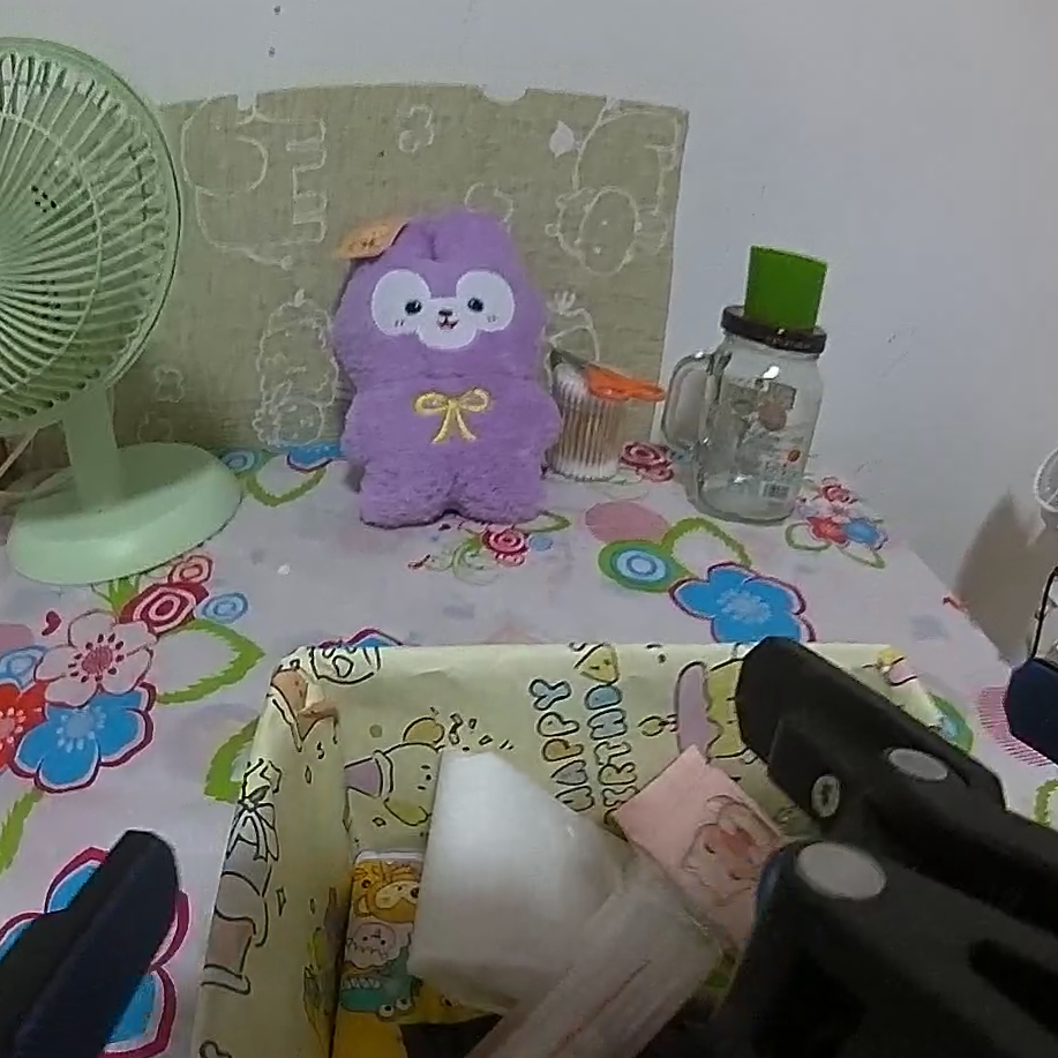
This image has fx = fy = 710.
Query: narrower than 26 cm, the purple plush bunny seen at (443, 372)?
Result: yes
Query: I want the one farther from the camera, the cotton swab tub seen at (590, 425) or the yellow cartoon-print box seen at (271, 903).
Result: cotton swab tub
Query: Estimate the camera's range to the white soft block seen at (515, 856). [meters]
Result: 0.178
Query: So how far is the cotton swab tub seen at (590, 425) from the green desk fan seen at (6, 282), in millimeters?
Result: 376
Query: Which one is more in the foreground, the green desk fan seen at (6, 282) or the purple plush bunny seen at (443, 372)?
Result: green desk fan
